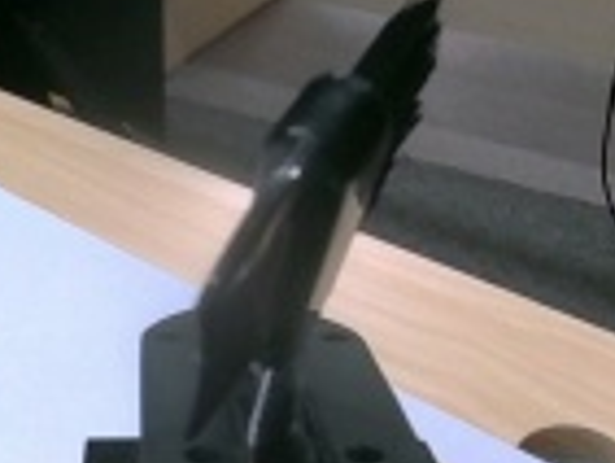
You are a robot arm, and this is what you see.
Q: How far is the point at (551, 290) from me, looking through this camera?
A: It's 147.1 cm away.
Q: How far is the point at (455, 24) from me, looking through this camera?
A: It's 156.2 cm away.
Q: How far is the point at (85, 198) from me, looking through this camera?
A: It's 55.4 cm away.
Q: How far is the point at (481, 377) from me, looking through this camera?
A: It's 43.4 cm away.
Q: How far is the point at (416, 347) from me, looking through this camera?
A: It's 45.0 cm away.
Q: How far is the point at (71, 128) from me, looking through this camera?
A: It's 62.0 cm away.
